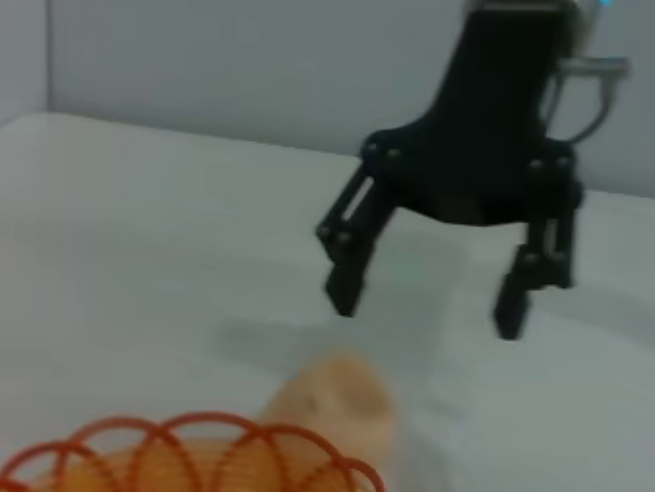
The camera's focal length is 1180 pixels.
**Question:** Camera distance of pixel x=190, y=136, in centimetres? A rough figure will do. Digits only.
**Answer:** 97

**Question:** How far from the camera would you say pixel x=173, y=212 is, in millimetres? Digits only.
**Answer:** 800

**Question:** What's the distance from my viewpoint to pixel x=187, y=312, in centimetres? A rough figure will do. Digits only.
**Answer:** 65

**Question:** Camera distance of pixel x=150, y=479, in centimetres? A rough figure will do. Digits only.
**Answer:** 41

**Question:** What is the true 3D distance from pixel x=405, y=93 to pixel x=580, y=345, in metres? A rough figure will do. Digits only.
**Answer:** 0.33

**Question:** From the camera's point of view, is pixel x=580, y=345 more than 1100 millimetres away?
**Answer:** No.

